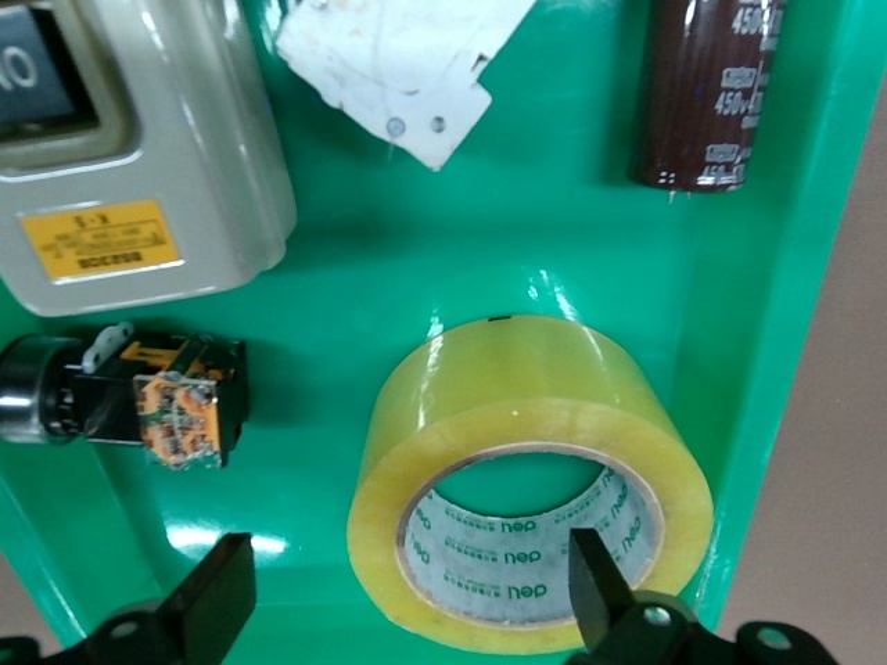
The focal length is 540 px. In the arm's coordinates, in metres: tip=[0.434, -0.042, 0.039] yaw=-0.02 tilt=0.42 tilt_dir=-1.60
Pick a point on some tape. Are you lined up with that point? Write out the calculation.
Tape: pixel (525, 486)
Where the gripper would land: (414, 541)
Error right in the image ≈ 0.041 m
Error up in the image ≈ -0.024 m (measured parallel to the ground, though from here the point appears above the landing spot)
Image right, in the arm's axes = (cos(yaw), sin(yaw)) = (cos(-0.02), sin(-0.02)) = (1.000, -0.020)
Image up, in the arm's axes = (-sin(yaw), cos(yaw)) = (0.020, 1.000)
Move = error right × image right + error up × image up = 0.041 × (1.000, -0.020) + (-0.024) × (0.020, 1.000) = (0.041, -0.025) m
Goal = tip + move = (0.434, -0.042) + (0.041, -0.025) = (0.475, -0.067) m
Distance to move = √(0.041² + (-0.025)²) = 0.048 m
Lined up (within 0.02 m)? 0.048 ≥ 0.02, so no
